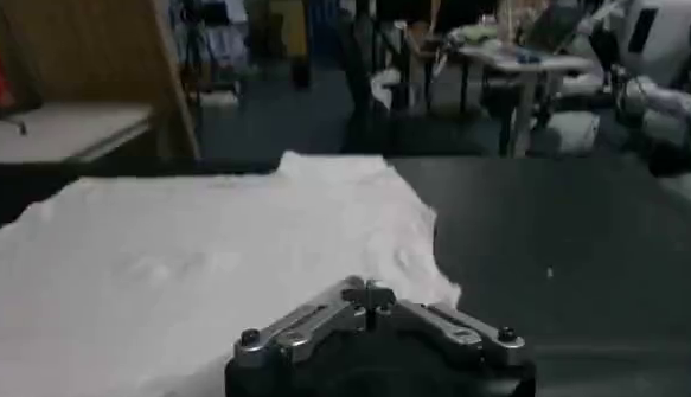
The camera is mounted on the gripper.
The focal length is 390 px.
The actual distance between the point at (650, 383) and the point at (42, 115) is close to 1.606 m.
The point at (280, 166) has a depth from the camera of 0.713 m.
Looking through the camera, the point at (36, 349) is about 0.346 m away.
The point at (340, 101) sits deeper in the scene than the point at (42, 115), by 3.522 m.
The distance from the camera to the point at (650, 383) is 0.299 m.
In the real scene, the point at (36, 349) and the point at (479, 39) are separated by 2.372 m, point to point.
